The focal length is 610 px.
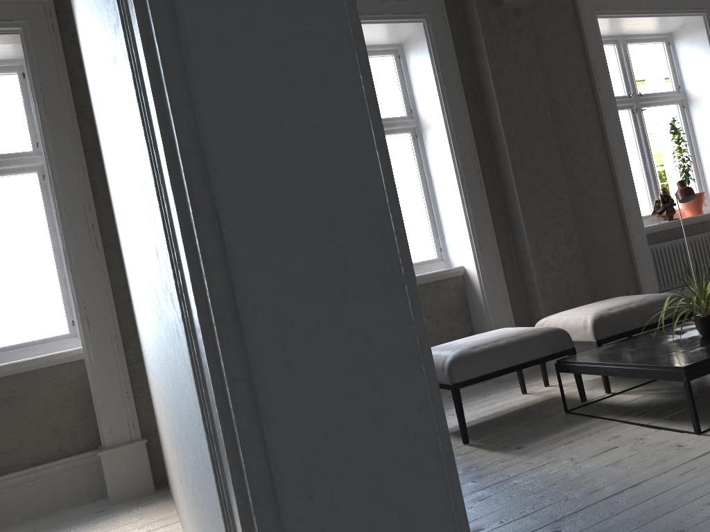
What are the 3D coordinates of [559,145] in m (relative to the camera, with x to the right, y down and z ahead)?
(1.45, -0.99, 5.03)

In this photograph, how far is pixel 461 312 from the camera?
475 cm

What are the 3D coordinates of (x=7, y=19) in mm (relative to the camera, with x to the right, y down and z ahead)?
(-2140, -1413, 3511)

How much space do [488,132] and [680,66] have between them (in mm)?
2799

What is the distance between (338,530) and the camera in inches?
22.4

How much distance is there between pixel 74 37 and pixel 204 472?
340 cm

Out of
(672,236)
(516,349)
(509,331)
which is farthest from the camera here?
(672,236)

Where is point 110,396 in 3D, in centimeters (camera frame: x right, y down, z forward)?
(-155, 75, 351)

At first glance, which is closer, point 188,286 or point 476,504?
point 188,286

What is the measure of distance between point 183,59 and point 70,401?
3.63 m

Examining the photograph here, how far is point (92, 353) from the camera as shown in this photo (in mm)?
3503

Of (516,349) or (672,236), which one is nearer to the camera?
(516,349)

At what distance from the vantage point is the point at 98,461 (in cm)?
365

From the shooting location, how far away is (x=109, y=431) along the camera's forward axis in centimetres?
349

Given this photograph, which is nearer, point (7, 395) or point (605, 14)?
point (7, 395)

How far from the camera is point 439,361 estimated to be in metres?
3.31

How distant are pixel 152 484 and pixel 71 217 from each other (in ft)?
5.25

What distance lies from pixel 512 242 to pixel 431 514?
4.25 metres

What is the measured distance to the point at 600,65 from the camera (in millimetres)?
5264

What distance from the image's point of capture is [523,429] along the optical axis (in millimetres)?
3213

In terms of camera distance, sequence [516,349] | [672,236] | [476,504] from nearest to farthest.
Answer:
[476,504] < [516,349] < [672,236]

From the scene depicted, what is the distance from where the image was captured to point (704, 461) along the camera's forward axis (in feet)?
7.54

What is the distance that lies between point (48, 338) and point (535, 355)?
9.63 ft
